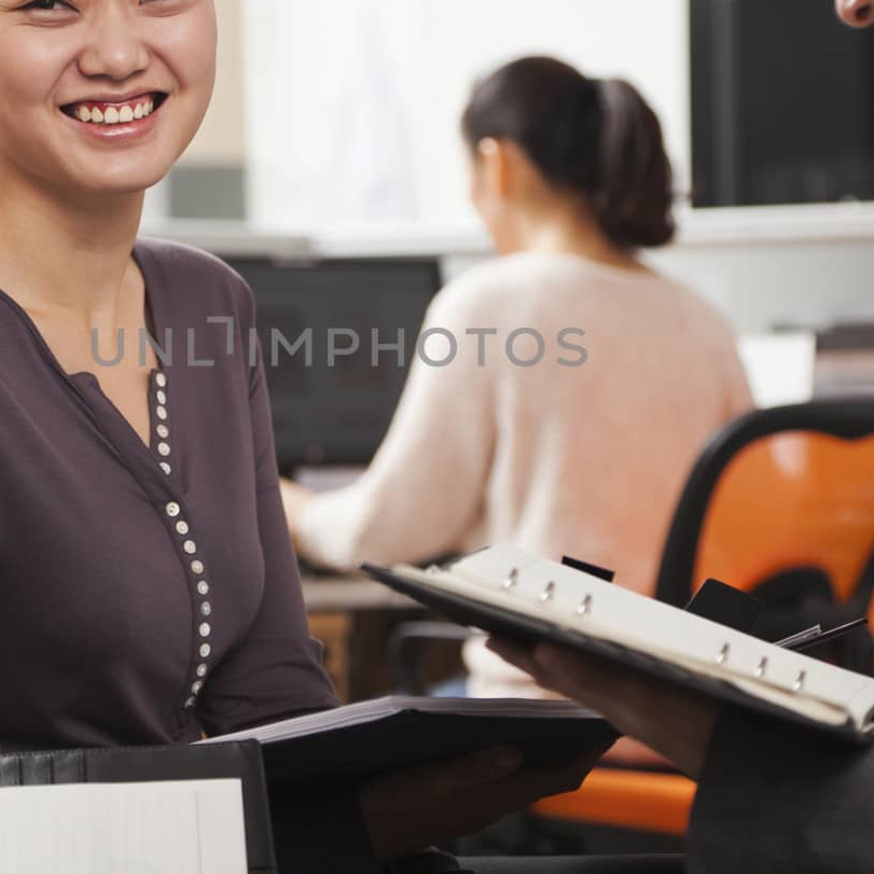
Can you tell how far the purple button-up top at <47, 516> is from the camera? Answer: 169.5 centimetres.
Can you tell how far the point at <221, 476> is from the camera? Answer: 180.9 centimetres.
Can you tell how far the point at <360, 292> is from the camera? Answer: 295.1 centimetres.
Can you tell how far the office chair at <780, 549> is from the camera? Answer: 236.5 centimetres.
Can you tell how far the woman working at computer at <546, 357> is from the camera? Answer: 238.2 centimetres.
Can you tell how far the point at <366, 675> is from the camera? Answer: 308.5 centimetres.
